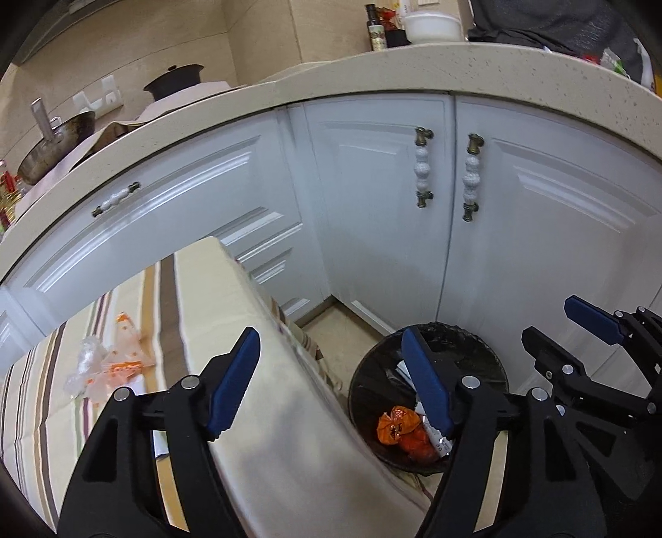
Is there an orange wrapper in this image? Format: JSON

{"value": true}

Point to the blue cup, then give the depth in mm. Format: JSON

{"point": null, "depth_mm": null}

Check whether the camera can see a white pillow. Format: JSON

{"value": false}

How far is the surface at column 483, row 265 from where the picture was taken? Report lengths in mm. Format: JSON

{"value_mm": 341}

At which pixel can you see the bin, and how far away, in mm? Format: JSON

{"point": [455, 333], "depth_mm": 420}

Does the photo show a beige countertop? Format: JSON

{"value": true}

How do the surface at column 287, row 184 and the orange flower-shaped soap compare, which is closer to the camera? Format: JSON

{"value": null}

